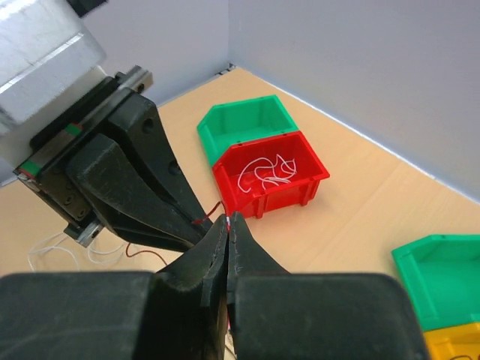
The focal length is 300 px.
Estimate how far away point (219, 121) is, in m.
0.63
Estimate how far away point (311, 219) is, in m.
0.54
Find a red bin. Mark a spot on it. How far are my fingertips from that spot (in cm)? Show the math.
Where the fingertips would meet: at (231, 220), depth ≈ 14.9 cm
Red bin: at (277, 196), depth ≈ 49.6 cm
Ahead = object depth − fingertip depth = 49.6 − 14.9 = 34.7 cm
Right of the fingertips ≈ 6.5 cm
Down from the fingertips ≈ 0.4 cm
Distance = √(ahead² + right² + down²) = √(34.7² + 6.5² + 0.4²) = 35.3 cm
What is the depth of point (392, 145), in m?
0.65
